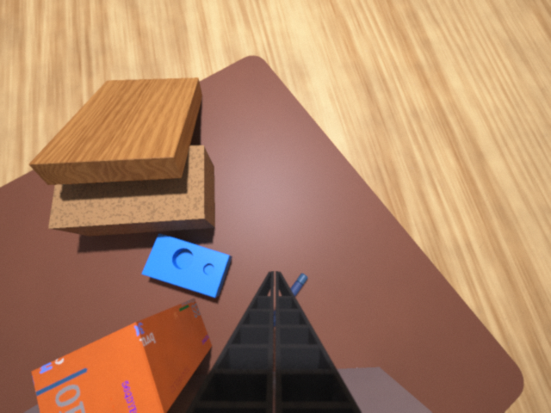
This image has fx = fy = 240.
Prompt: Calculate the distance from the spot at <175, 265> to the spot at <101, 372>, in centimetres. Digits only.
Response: 9.9

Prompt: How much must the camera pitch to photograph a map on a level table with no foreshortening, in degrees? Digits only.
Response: 15

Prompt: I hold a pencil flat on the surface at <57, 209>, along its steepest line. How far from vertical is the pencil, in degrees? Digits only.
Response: 90

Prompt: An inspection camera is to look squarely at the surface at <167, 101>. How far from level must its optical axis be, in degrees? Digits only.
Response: 62

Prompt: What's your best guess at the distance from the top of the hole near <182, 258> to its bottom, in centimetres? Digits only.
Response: 1.0

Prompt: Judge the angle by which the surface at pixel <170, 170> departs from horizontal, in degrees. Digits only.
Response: 62

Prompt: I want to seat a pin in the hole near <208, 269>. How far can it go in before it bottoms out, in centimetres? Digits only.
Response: 0.5

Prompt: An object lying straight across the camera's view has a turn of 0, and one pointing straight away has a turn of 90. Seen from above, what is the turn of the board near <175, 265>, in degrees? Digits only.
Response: 17

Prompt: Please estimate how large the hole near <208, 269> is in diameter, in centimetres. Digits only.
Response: 0.9

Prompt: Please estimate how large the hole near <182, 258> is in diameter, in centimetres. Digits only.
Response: 1.8

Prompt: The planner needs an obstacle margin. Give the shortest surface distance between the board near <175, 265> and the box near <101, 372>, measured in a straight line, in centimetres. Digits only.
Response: 0.8

